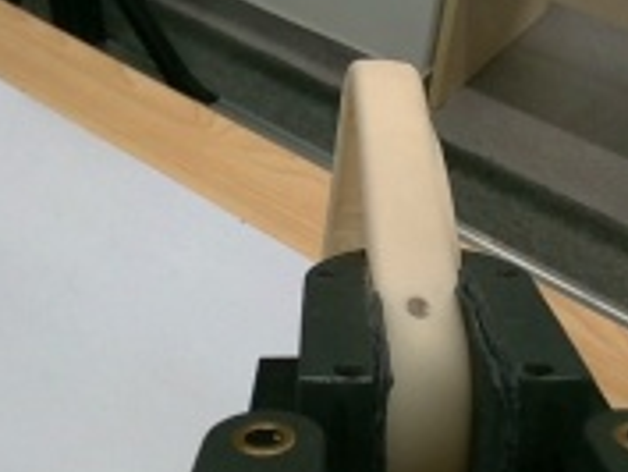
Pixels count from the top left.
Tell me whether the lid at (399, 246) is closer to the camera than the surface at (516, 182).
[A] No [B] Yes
[B]
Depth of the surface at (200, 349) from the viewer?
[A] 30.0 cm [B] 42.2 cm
[B]
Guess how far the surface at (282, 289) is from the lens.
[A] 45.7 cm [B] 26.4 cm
[A]
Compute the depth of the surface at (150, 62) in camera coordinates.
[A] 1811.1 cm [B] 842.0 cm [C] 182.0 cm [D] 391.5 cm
[C]
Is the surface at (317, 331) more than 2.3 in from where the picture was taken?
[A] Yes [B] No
[A]
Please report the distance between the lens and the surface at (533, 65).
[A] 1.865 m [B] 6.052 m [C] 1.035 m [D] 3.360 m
[A]
